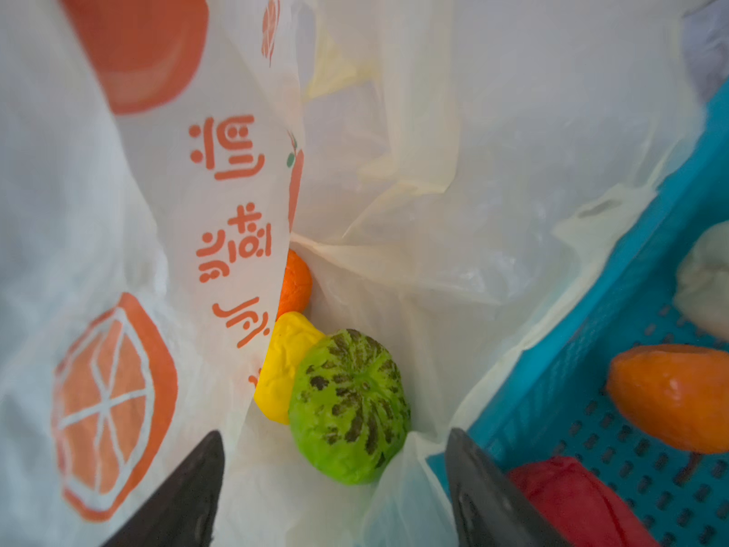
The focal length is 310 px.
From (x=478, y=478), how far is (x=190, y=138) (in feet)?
0.400

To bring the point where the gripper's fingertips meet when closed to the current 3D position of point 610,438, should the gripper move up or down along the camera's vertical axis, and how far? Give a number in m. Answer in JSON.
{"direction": "down", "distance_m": 0.039}

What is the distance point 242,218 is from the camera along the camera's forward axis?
125 millimetres

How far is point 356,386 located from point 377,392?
1.2 centimetres

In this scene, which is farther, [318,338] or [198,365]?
[318,338]

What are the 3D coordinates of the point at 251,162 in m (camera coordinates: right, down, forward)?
(-0.045, -0.041, 0.118)

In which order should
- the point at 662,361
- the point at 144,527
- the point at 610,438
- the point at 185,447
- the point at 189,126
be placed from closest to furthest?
the point at 144,527 → the point at 189,126 → the point at 185,447 → the point at 662,361 → the point at 610,438

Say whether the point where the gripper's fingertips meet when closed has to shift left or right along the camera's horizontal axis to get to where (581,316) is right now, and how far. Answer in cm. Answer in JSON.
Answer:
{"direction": "right", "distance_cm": 9.2}

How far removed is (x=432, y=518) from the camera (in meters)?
0.108

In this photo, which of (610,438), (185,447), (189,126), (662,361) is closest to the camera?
(189,126)

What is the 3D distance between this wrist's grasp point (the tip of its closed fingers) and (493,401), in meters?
0.063

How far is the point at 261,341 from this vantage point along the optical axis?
0.155 meters

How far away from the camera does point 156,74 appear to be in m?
0.078

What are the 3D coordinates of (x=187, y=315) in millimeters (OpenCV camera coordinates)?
(-71, 16, 115)

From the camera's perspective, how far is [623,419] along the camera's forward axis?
0.635 feet

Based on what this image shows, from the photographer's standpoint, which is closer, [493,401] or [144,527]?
[144,527]

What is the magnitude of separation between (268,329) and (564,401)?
0.606ft

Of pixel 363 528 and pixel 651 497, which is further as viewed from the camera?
pixel 651 497

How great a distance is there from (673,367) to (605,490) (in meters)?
0.062

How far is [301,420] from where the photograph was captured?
0.523ft

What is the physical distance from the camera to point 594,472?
18.9 centimetres

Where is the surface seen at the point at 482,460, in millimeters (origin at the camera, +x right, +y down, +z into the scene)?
(29, 44, 81)

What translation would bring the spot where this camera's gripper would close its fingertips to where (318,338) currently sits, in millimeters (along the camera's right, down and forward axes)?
(-20, -11, 102)

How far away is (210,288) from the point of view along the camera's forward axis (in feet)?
0.402

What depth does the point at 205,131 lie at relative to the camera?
0.321ft

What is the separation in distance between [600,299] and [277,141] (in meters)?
0.142

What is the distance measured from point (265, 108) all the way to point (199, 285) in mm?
71
